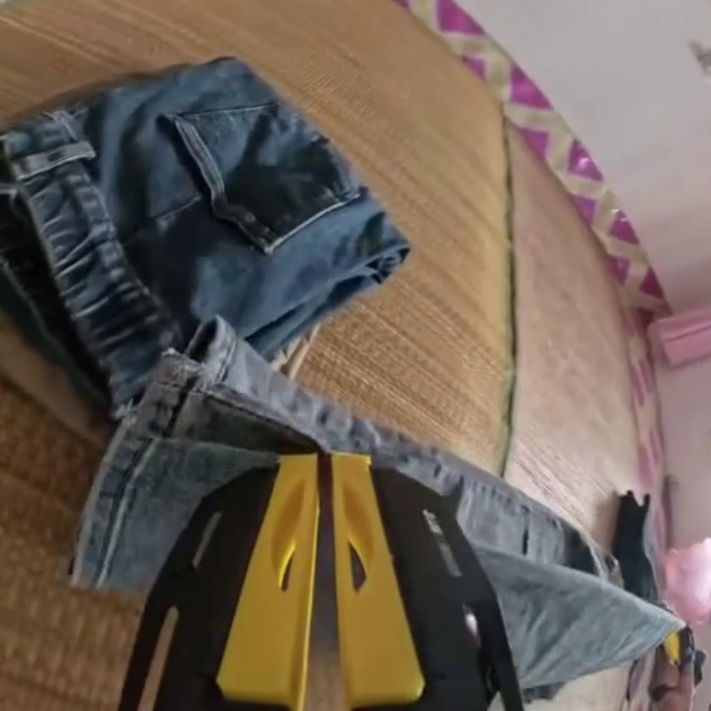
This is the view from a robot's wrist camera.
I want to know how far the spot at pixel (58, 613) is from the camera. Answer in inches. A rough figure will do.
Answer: ~10 inches.
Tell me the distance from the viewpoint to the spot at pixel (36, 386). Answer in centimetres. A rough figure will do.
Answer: ~30 centimetres.
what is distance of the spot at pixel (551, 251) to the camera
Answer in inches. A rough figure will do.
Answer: ~64 inches.
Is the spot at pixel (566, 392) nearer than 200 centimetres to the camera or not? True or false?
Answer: True.
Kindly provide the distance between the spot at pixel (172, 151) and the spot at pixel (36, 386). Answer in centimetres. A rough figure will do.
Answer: ~29 centimetres.
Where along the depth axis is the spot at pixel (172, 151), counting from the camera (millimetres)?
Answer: ~401 millimetres.
